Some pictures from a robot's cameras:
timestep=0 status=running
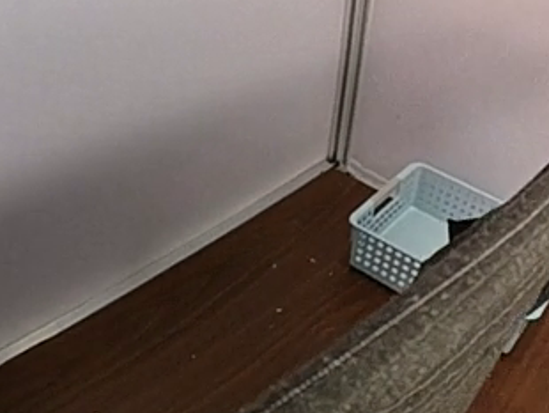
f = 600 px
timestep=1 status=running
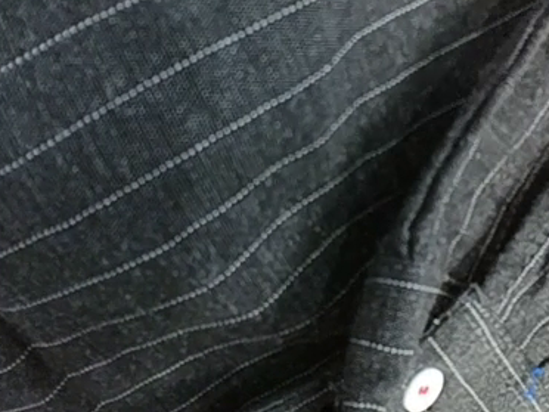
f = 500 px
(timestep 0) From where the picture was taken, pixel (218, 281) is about 83 centimetres away.
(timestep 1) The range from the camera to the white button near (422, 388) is 10 centimetres.
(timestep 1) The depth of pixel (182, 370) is 9 centimetres.
